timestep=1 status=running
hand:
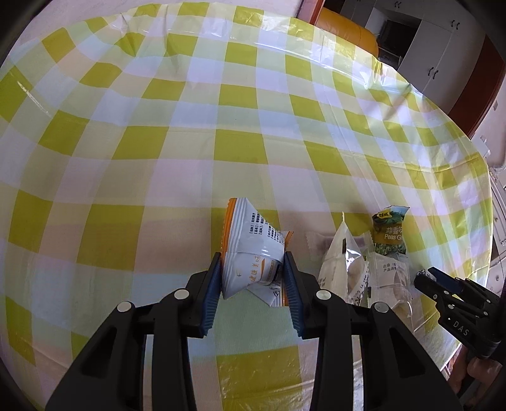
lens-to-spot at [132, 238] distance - 13 cm
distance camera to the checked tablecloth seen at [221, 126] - 22 cm
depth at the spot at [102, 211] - 13 cm
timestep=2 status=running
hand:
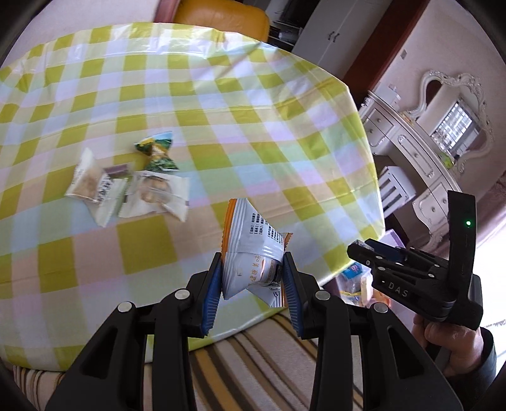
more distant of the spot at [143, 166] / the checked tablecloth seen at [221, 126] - The checked tablecloth seen at [221, 126]
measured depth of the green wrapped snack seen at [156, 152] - 21 cm
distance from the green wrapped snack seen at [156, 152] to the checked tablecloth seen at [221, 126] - 16 cm
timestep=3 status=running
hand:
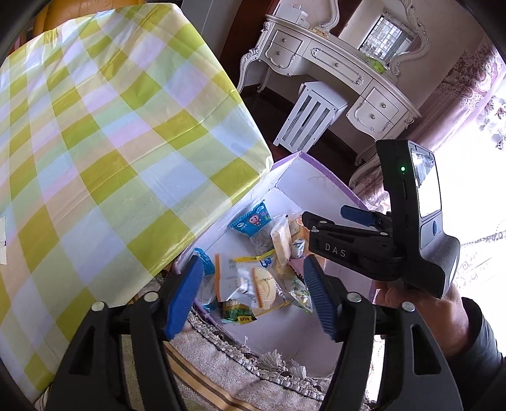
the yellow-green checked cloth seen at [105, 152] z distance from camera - 18 cm
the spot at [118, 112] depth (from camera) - 21 cm
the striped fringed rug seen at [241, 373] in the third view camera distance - 11 cm
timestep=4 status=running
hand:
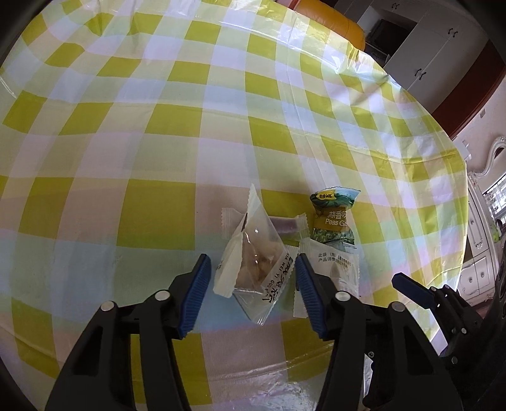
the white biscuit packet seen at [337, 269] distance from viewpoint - 14 cm
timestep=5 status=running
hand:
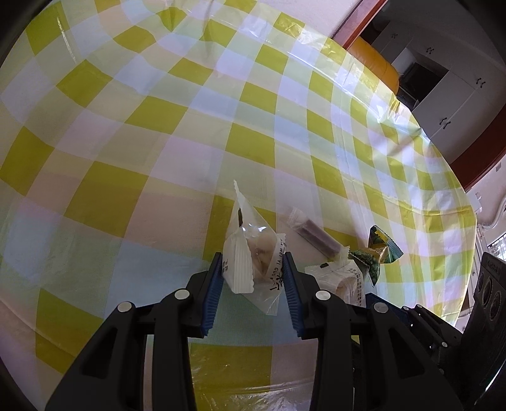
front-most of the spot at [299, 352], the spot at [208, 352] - The spot at [208, 352]
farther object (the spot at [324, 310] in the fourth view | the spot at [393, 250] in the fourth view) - The spot at [393, 250] in the fourth view
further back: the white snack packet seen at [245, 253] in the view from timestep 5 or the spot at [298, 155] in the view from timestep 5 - The spot at [298, 155] in the view from timestep 5
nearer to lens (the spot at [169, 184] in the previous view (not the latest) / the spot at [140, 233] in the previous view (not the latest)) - The spot at [140, 233] in the previous view (not the latest)
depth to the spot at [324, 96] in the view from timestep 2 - 37 cm
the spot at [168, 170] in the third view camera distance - 20 cm
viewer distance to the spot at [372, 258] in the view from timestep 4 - 19 cm
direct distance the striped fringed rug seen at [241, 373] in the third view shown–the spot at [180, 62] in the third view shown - 37 cm
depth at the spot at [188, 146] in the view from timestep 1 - 19 cm
